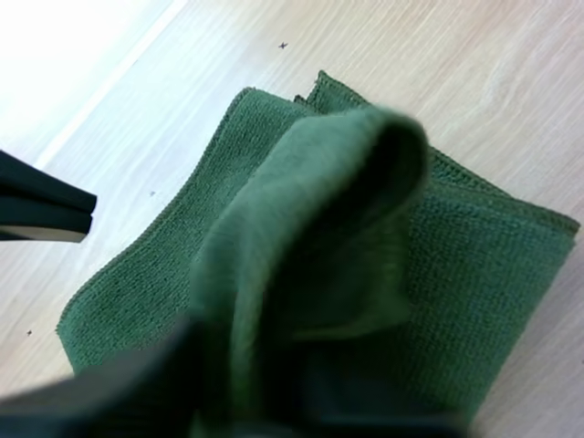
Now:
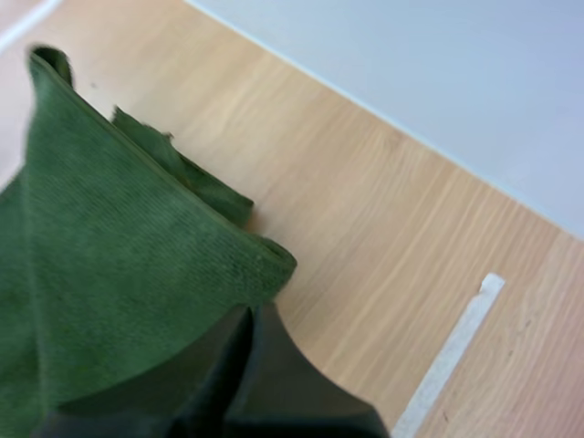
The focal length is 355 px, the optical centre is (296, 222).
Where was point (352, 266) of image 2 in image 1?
out of view
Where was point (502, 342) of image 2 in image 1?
out of view
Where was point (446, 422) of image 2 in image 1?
out of view
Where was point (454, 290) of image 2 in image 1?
out of view
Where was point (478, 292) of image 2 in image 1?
out of view
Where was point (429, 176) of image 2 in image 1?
out of view
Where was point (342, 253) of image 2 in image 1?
out of view
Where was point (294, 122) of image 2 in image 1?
out of view
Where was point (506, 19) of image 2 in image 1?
out of view
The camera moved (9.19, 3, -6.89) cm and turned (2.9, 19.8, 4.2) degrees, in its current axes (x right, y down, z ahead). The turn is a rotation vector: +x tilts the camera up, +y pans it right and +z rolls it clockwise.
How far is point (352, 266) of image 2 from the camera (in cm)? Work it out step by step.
In image 1: out of view, so can't triangulate
Estimated depth ≈ 21.8 cm
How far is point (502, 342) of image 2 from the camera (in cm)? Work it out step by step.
In image 1: out of view, so can't triangulate
Estimated depth ≈ 20.2 cm
